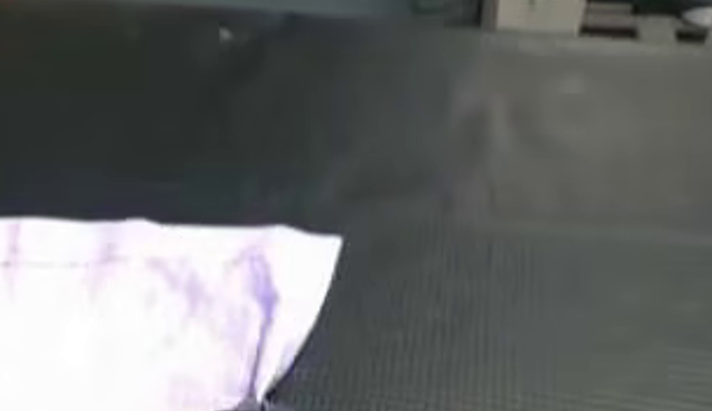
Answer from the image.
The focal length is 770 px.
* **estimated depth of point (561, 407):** 0.23m
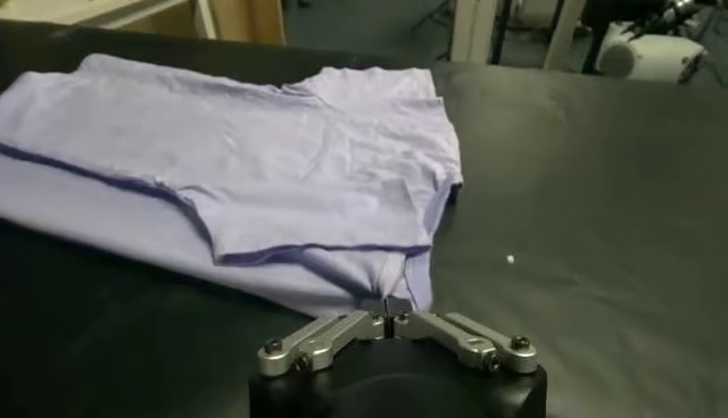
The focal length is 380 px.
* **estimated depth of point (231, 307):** 0.25m
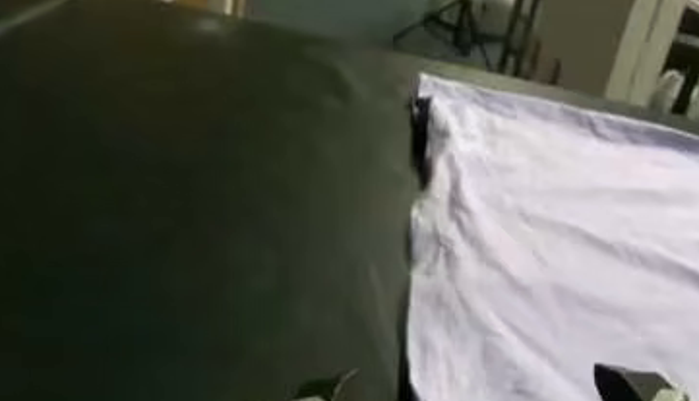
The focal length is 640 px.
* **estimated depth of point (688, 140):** 0.55m
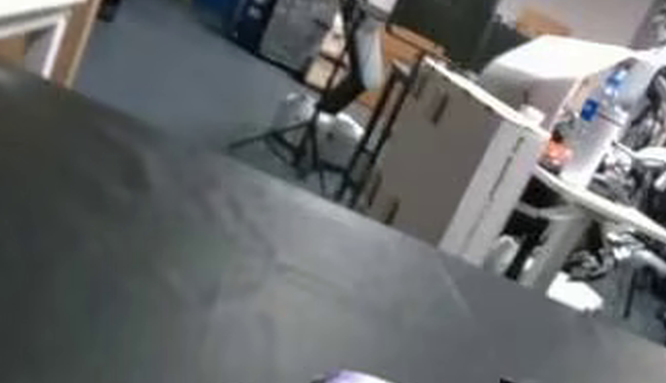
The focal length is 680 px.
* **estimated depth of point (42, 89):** 0.54m
